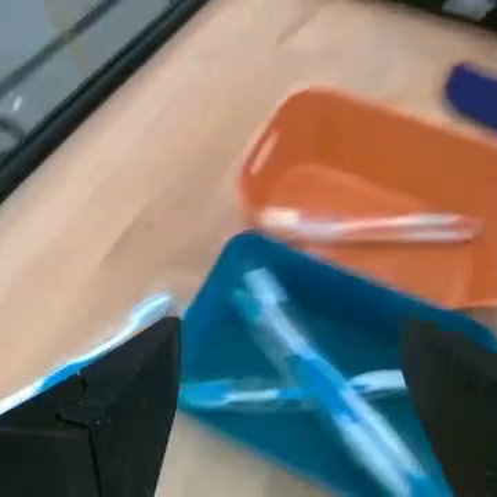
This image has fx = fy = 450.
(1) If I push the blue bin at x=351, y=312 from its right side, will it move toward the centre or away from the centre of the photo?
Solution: toward the centre
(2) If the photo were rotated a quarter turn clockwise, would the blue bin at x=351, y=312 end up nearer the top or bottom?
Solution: bottom
